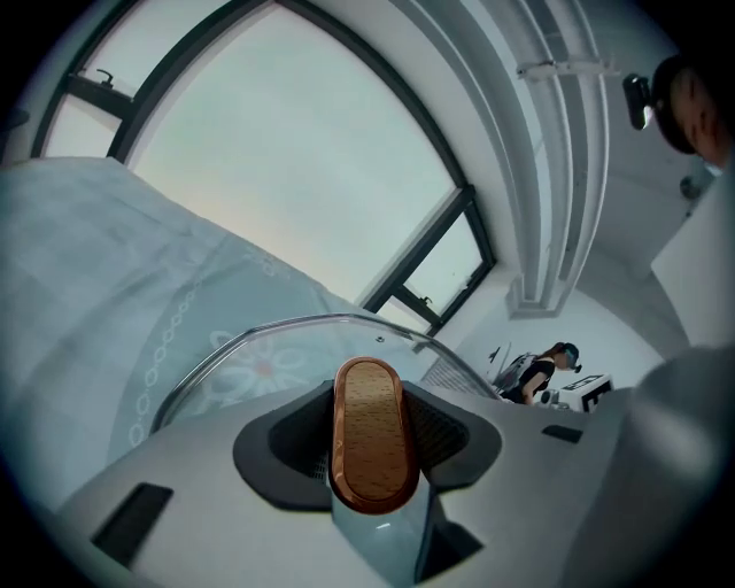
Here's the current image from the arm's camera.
Guess how far the spot at x=462, y=144 is from the lens.

about 72.8 centimetres

How far off is the spot at x=462, y=144 from the spot at x=500, y=154?

about 22.0 centimetres

depth from camera for the spot at x=500, y=154

about 64.4 centimetres

From this vantage point, how far off is the spot at x=477, y=299?

about 155.0 centimetres

How far back from the lens is the spot at x=325, y=155?

about 68.9 centimetres

How far does the spot at x=325, y=155 sit from the spot at x=417, y=296?

about 116.7 centimetres

What's the depth to the spot at x=341, y=262?

about 101.4 centimetres

